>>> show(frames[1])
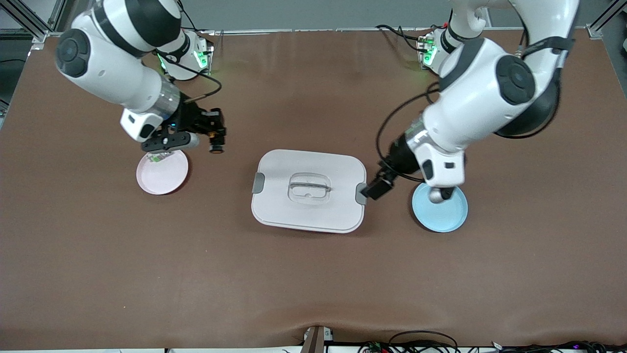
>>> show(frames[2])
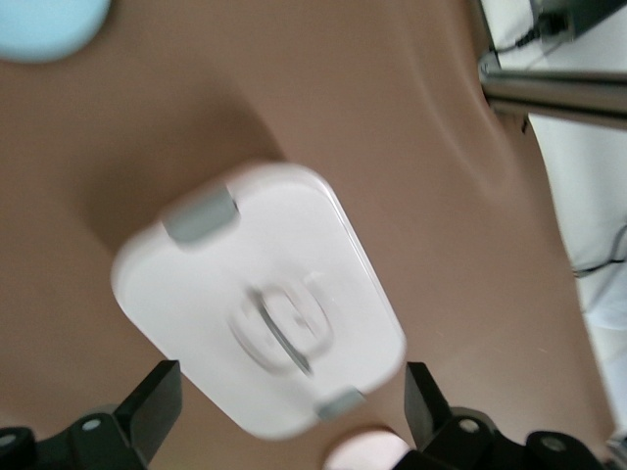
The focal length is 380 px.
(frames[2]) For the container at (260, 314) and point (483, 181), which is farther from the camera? point (483, 181)
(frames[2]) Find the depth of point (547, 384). 868 mm
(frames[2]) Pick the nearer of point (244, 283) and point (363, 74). point (244, 283)
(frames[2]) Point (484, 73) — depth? 521 mm
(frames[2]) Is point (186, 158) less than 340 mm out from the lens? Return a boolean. false
